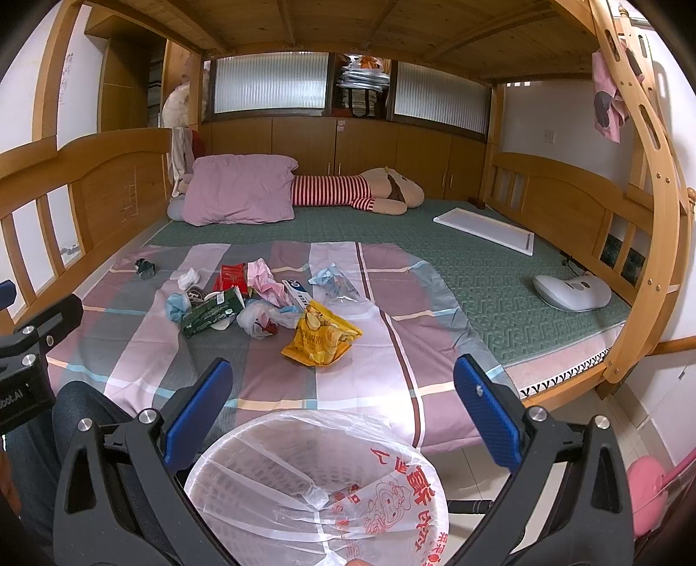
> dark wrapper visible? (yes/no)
yes
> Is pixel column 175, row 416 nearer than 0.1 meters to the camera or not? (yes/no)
yes
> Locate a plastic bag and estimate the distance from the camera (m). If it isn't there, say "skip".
column 317, row 486, 0.36 meters
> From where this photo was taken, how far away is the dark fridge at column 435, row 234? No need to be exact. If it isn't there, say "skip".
skip
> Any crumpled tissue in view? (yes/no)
yes
